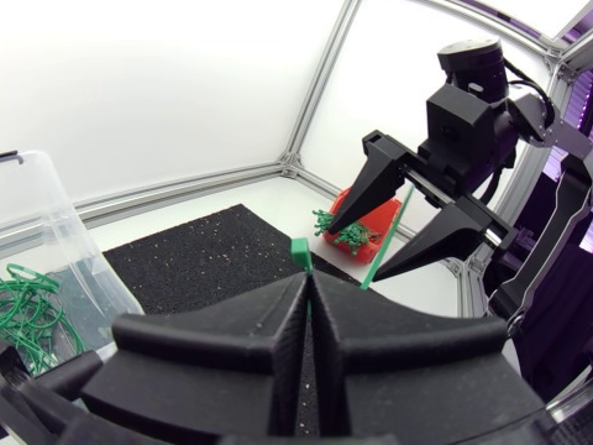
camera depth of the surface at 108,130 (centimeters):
39.2
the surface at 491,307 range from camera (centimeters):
42.4
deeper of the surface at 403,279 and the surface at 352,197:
surface at 403,279
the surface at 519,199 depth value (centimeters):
63.5
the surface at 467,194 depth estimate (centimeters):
18.1
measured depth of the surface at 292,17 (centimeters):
59.2
